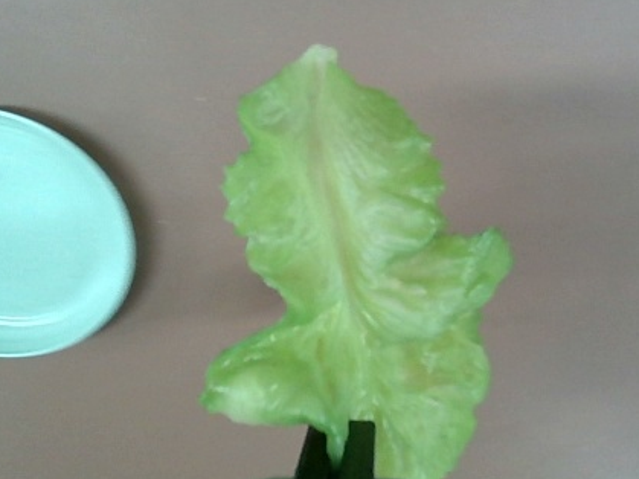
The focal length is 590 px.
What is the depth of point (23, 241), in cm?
45.5
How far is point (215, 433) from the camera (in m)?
0.552
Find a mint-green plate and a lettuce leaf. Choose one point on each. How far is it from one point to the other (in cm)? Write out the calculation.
Mint-green plate: pixel (16, 243), depth ≈ 45.4 cm
Lettuce leaf: pixel (334, 189), depth ≈ 13.6 cm
Gap across the image ≈ 27.4 cm
Depth gap = 45.4 - 13.6 = 31.8 cm
Total distance = √(gap across the image² + depth gap²) = √(27.4² + 31.8²) = 42.0 cm
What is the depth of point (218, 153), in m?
0.454
